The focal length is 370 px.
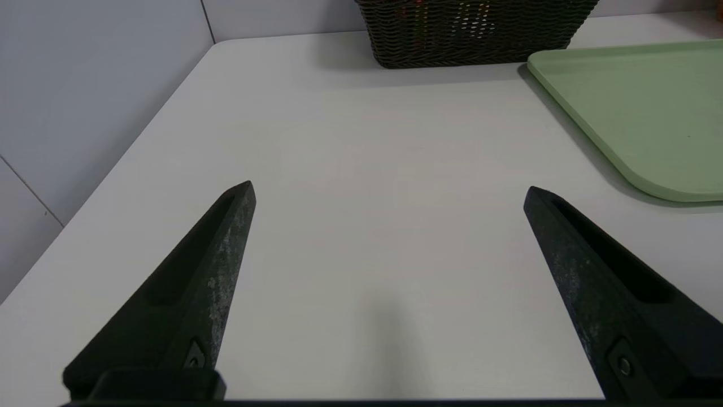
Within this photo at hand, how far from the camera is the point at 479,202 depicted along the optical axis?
0.869 ft

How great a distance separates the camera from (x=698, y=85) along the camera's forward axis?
369 mm

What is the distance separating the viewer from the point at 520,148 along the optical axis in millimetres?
311

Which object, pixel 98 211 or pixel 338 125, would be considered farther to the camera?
pixel 338 125

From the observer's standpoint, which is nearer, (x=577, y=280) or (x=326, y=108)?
(x=577, y=280)

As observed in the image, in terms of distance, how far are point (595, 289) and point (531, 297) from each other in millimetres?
130

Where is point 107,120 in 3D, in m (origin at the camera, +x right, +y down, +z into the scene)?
(-0.243, -0.082, 0.346)

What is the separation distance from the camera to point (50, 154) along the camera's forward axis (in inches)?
11.07

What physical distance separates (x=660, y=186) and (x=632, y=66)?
0.25m

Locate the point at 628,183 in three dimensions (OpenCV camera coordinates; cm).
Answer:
(20.1, -1.7, 27.0)

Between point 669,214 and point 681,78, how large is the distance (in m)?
0.24

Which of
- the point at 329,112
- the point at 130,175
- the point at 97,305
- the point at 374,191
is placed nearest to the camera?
the point at 97,305

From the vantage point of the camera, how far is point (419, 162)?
306 mm

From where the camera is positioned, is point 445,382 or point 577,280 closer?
point 577,280

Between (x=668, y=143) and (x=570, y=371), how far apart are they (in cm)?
24.1

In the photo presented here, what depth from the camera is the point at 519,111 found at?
0.36 m

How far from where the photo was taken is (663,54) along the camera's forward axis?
43.3 centimetres

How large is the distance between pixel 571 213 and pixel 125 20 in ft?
1.48

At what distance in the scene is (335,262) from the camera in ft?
0.76

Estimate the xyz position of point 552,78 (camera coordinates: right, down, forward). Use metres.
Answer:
(0.214, -0.142, 0.403)

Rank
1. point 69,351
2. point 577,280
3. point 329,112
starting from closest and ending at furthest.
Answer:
1. point 577,280
2. point 69,351
3. point 329,112

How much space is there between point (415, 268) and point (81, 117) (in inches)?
12.30

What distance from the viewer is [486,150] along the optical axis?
31.3cm
